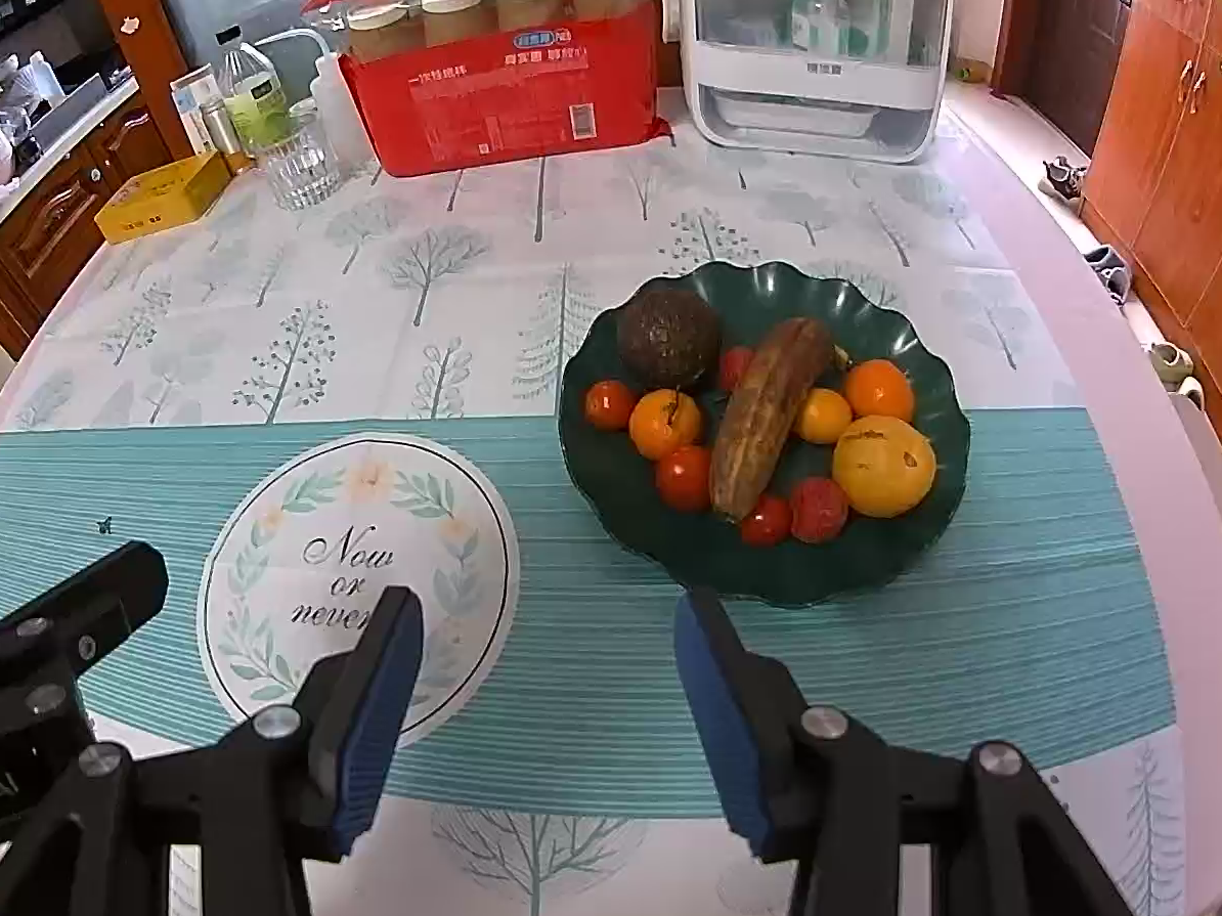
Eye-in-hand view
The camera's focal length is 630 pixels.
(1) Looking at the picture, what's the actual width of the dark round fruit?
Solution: 0.061 m
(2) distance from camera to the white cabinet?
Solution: 0.436 m
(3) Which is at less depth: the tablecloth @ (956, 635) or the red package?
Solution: the tablecloth
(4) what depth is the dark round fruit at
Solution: 0.335 m
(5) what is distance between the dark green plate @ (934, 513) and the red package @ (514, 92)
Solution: 0.486 m
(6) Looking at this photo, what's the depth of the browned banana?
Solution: 0.289 m
